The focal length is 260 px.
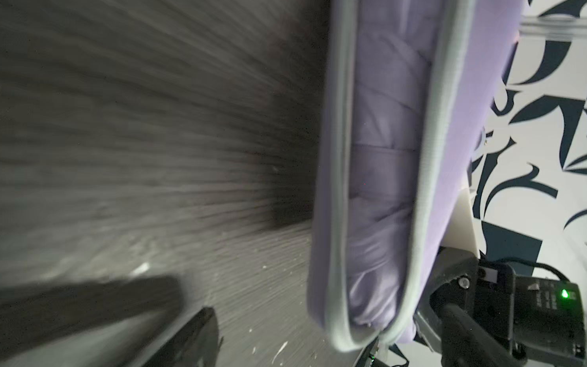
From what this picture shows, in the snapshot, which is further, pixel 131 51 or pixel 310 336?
pixel 310 336

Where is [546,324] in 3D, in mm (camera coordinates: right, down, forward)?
(193, 101, 183)

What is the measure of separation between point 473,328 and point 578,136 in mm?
801

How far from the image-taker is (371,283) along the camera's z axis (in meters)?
0.097

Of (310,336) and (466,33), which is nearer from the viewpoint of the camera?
(466,33)

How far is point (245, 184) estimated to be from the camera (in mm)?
107

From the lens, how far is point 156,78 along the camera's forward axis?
0.230 feet

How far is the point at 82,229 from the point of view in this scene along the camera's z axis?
0.222 ft

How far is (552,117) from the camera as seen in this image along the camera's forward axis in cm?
57.7

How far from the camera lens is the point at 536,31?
22.94 inches

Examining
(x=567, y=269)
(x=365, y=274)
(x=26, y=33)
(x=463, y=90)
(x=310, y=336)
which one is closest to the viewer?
(x=26, y=33)

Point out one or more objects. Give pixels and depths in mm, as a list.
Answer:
- lilac umbrella (386,150): 84 mm

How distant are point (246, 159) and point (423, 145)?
0.209ft

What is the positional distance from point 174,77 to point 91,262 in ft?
0.156

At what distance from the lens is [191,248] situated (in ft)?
0.315

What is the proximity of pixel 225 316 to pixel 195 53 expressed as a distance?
99mm

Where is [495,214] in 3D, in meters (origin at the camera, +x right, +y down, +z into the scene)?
(0.532, 0.077, 0.639)

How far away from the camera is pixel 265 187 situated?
11.9 cm
